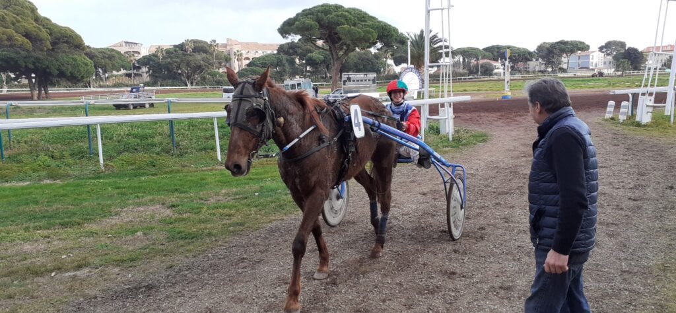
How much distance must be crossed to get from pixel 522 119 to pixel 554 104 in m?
15.7

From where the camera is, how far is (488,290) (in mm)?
3666

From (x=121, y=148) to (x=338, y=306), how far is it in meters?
8.60

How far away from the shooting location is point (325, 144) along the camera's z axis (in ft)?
11.8

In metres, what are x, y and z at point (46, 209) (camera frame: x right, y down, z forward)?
(-3.86, 0.70, 6.23)

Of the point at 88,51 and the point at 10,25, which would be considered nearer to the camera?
the point at 10,25

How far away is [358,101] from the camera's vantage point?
4859 mm

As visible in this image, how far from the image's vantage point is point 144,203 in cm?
663

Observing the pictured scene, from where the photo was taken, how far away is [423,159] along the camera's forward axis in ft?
16.9

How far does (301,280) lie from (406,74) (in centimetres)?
1104

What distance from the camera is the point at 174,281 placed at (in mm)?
3977

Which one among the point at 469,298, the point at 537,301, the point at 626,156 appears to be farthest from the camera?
the point at 626,156

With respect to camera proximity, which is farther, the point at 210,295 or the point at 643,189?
the point at 643,189

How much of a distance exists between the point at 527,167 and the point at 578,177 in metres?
7.23

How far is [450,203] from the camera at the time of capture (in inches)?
187

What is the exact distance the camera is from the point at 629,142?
1089 cm

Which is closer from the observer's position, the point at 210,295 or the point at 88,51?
the point at 210,295

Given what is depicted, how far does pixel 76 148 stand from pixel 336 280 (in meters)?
8.71

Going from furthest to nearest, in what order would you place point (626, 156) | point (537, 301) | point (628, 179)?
point (626, 156) > point (628, 179) > point (537, 301)

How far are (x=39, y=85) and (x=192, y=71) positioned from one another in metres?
27.2

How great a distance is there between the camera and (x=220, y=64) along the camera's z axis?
7388 centimetres

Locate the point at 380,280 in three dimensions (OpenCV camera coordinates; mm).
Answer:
(355, 1037, 3916)

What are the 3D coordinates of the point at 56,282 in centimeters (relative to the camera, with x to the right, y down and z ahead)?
(-239, 107, 399)
